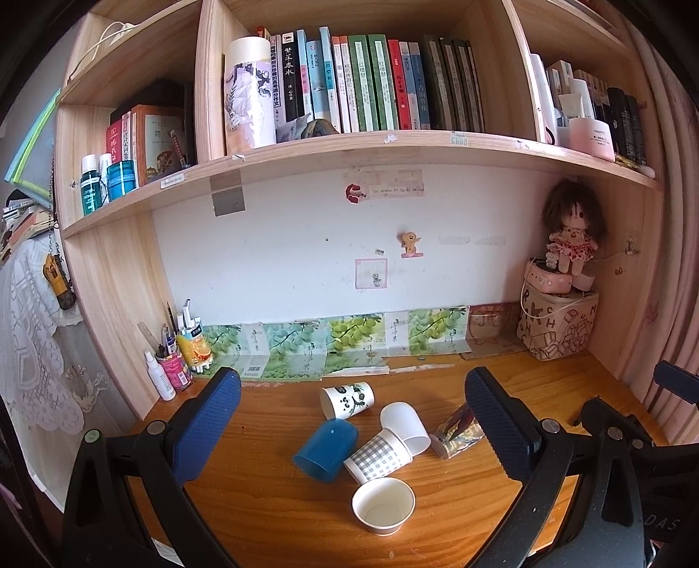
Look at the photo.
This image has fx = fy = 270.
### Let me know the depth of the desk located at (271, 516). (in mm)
281

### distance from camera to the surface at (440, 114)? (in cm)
33.3

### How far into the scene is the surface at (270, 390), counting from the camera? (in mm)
561

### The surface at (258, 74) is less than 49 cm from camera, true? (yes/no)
Yes.

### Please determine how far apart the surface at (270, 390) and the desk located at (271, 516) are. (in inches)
12.1

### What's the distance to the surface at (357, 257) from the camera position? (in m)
0.590

